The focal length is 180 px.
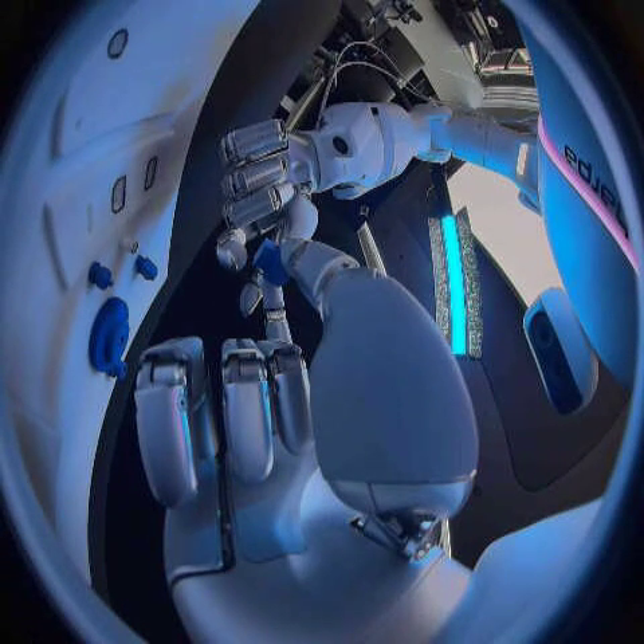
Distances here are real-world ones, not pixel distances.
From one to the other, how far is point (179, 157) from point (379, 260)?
244.1 cm

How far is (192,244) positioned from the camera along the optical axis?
335mm

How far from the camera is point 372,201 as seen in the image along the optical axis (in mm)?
2515

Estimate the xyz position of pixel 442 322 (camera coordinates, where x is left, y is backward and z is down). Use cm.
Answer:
(-36.6, -46.0, 0.5)

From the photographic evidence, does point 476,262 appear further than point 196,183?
Yes

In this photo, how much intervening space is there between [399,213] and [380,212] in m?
0.387

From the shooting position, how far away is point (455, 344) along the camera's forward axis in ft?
1.419

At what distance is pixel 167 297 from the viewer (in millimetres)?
291

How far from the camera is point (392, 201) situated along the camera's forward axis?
7.650 feet

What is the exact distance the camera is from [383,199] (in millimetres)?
2456

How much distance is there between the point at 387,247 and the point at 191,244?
93.72 inches

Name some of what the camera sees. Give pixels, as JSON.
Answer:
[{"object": "board", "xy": [81, 163]}]

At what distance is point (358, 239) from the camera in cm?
274.4

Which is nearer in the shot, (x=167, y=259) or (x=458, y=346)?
(x=167, y=259)

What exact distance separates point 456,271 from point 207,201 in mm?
660

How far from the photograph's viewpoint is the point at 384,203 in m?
2.470

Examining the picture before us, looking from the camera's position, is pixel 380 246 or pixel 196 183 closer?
pixel 196 183

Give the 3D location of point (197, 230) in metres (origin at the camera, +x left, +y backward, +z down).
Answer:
(0.264, -0.328, -0.160)
